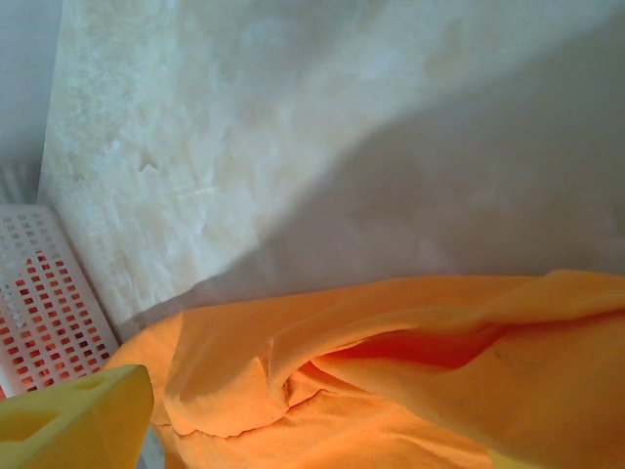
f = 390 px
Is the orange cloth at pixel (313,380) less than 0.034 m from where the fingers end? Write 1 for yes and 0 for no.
0
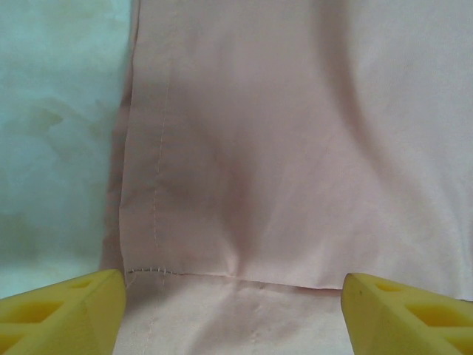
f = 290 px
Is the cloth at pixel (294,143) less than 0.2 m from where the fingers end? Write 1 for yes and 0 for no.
1
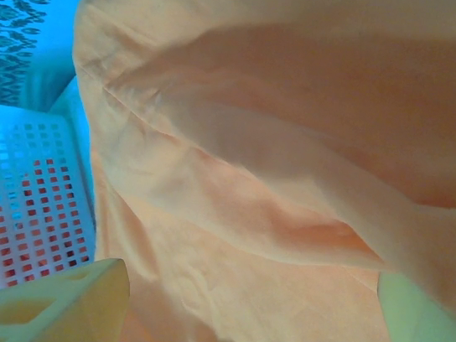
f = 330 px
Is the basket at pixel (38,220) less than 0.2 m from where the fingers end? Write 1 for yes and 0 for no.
0
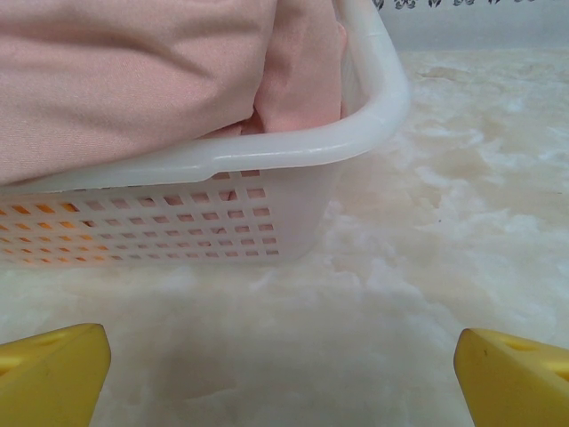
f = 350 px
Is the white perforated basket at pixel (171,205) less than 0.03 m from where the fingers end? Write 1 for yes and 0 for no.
0
